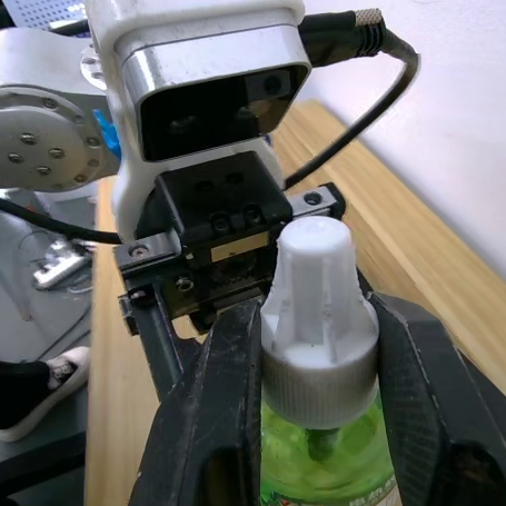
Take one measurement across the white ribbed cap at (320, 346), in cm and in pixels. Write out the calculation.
True span ~ 4.5 cm
Edges: (317, 216), (322, 429)
Apparent span = sqrt((322 - 317)**2 + (429 - 216)**2) = 213 px
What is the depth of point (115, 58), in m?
0.095
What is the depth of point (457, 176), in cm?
32.3
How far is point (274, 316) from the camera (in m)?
0.089
